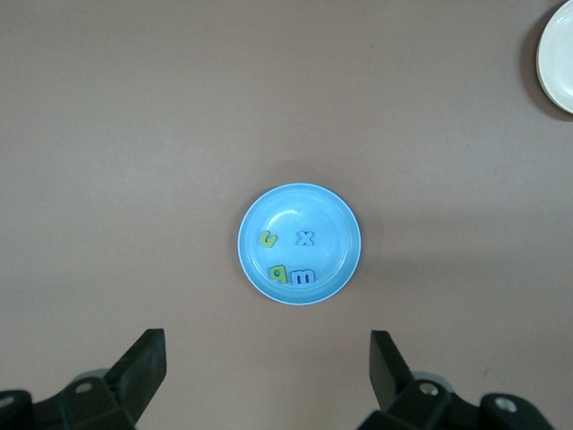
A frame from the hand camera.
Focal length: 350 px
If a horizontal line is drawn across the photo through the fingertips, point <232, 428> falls below it.
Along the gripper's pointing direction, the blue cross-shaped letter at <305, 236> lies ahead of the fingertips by 16 in.
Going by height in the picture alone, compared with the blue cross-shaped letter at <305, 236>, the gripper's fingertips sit lower.
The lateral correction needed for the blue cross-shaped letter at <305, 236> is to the right.
